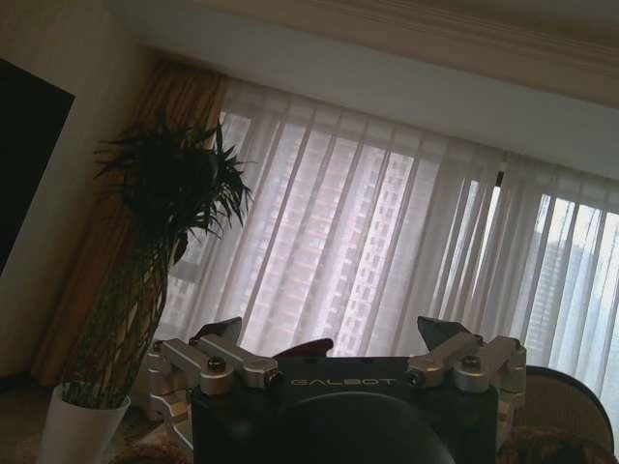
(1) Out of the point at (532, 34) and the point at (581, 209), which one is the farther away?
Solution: the point at (581, 209)
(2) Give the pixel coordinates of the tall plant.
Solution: (154, 251)
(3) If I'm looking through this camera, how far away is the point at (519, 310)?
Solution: approximately 2.40 m
